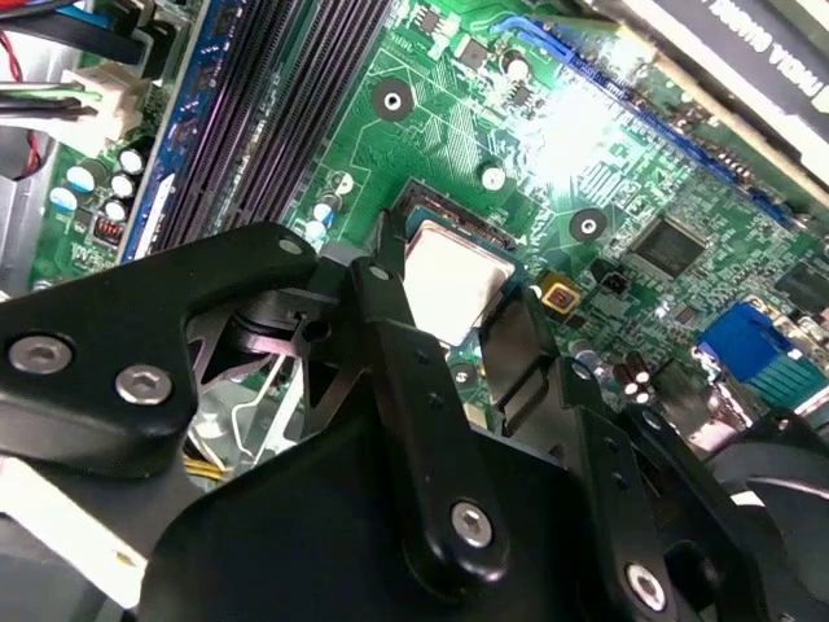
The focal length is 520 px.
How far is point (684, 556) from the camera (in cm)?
9.9
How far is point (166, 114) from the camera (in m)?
0.12
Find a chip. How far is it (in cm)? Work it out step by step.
Pixel: (669, 246)
Edges: (654, 266), (683, 228)
Span in pixels = sqrt((683 - 654)^2 + (266 - 228)^2) = 48 px
Actual span ≈ 1.5 cm
Distance = focal length * actual span / span in pixels = 520 * 1.5 / 48 = 16.2 cm
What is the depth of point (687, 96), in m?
0.08
